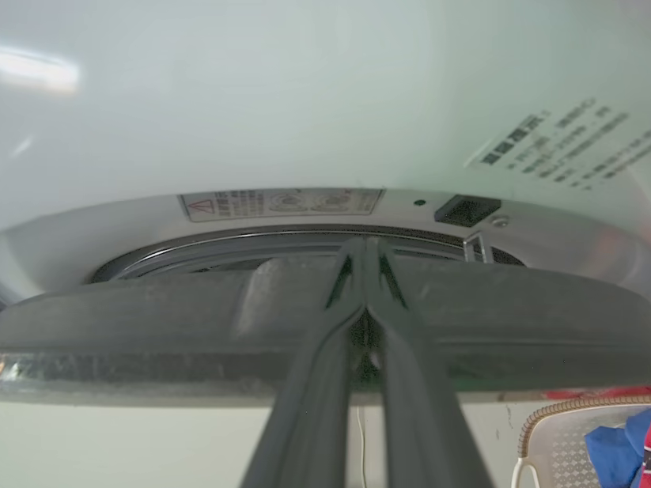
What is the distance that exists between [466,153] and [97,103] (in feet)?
0.306

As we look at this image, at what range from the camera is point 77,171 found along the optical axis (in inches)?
4.51

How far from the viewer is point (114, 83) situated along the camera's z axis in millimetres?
86

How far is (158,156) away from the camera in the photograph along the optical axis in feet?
0.356

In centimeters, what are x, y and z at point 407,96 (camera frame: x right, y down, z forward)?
(1.9, -3.4, 8.8)

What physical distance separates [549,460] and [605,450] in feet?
0.244

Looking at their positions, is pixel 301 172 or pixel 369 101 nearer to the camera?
pixel 369 101

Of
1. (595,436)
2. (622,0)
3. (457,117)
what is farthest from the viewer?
(595,436)

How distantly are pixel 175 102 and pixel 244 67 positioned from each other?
2.0cm

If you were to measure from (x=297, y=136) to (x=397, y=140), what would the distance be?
0.087 ft

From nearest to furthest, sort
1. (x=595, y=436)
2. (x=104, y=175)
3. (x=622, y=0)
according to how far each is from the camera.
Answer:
(x=622, y=0)
(x=104, y=175)
(x=595, y=436)

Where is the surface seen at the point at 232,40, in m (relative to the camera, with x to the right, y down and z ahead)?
(-0.018, -0.039, 0.076)

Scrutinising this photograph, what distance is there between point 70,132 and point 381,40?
0.258 feet

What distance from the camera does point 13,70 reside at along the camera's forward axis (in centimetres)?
8.2

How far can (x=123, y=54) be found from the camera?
0.259 ft

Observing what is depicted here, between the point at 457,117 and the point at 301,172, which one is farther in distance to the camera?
the point at 301,172

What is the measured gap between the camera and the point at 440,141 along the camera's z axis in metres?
0.103

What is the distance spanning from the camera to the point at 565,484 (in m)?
0.504

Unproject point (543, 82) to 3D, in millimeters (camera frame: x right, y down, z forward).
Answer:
(50, -38, 85)

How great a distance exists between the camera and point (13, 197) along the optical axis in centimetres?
12.5

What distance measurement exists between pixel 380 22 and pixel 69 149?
86 millimetres

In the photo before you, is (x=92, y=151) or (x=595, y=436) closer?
(x=92, y=151)

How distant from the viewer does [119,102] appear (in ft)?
0.298
